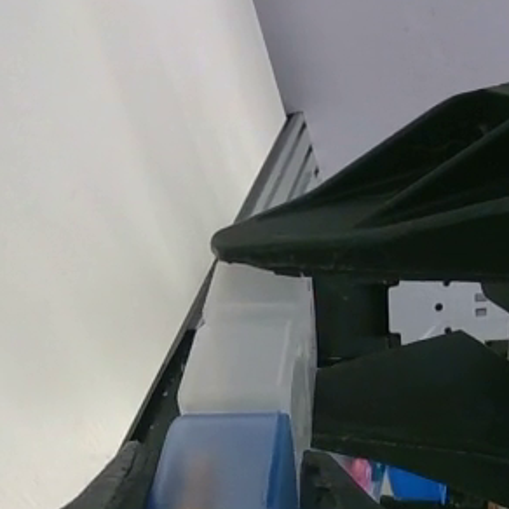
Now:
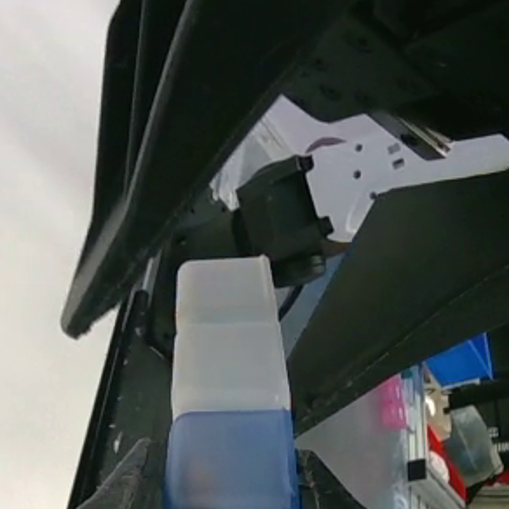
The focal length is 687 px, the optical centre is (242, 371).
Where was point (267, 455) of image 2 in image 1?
moved
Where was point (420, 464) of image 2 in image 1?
out of view
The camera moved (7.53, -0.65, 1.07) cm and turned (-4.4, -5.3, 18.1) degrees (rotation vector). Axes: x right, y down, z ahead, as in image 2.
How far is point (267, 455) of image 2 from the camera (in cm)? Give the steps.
Same point in image 1: it moved, so can't triangulate
Estimated depth ≈ 12.0 cm
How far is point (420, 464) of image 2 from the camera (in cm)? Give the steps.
Same point in image 1: out of view, so can't triangulate
Estimated depth ≈ 90.3 cm
